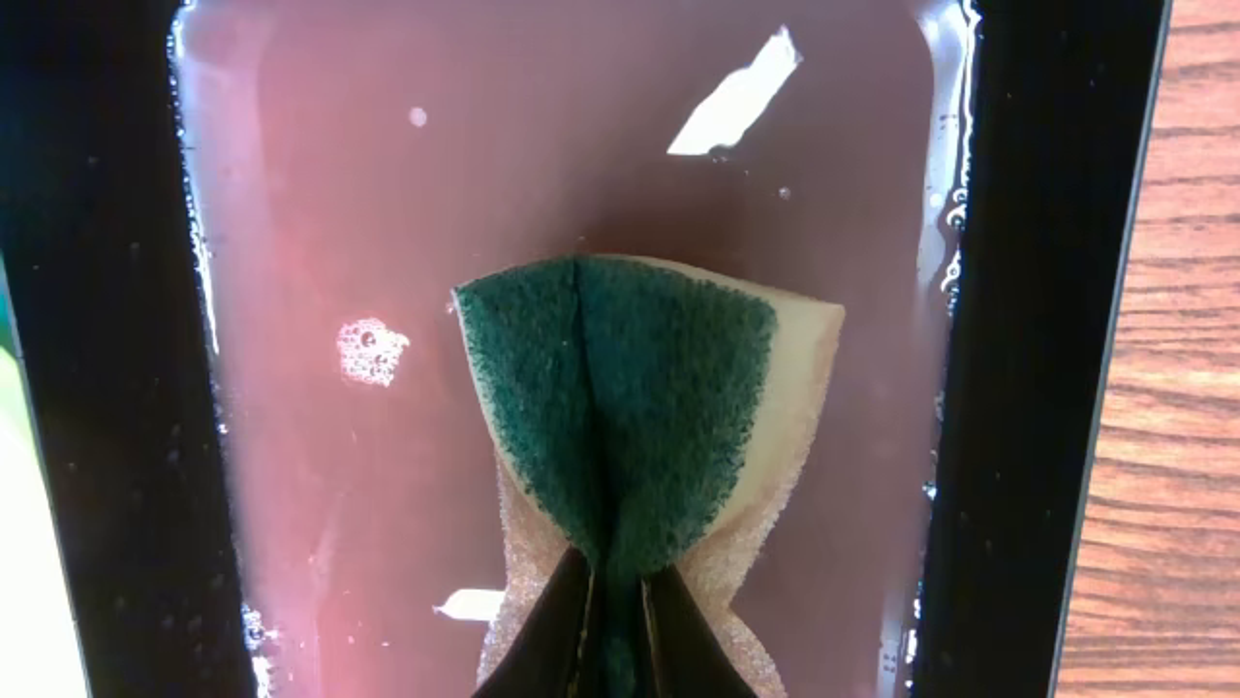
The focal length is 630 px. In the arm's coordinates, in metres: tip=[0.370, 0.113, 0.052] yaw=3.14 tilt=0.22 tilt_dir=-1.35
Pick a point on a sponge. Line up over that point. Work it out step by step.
Sponge: at (708, 423)
Going straight down, the gripper lands at: (613, 577)
Error right in the picture ~ 0.013 m
Error up in the picture ~ 0.024 m
Picture right, in the arm's axes = (cos(yaw), sin(yaw)) = (cos(3.14), sin(3.14)) = (-1.000, 0.002)
Picture up, in the arm's axes = (-sin(yaw), cos(yaw)) = (-0.002, -1.000)
Move = error right * picture right + error up * picture up = 0.013 * (-1.000, 0.002) + 0.024 * (-0.002, -1.000) = (-0.013, -0.024) m
Target = tip + move = (0.370, 0.113) + (-0.013, -0.024) = (0.357, 0.089) m
Distance to move = sqrt((-0.013)**2 + (-0.024)**2) = 0.027 m
Lined up to begin with (within 0.02 m)? 0.027 >= 0.02, so no
